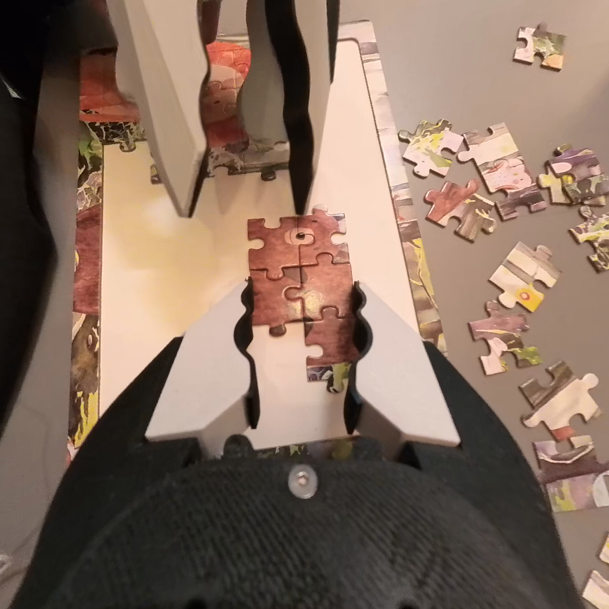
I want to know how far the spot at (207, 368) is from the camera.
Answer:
7.9 centimetres, roughly.
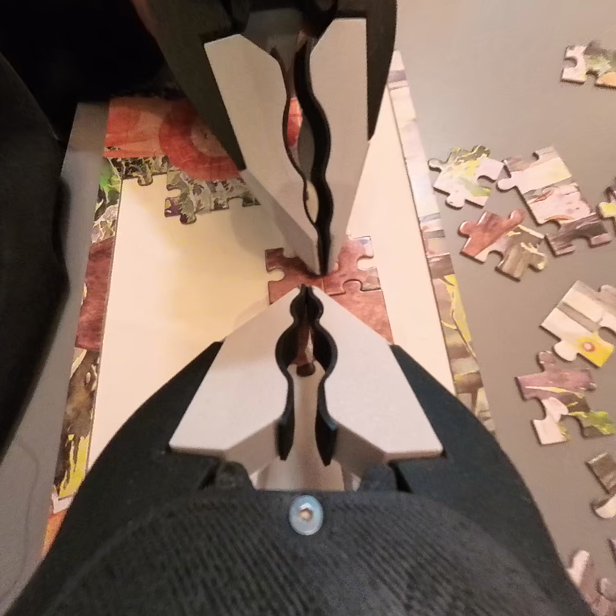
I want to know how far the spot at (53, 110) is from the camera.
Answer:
22.0 centimetres, roughly.
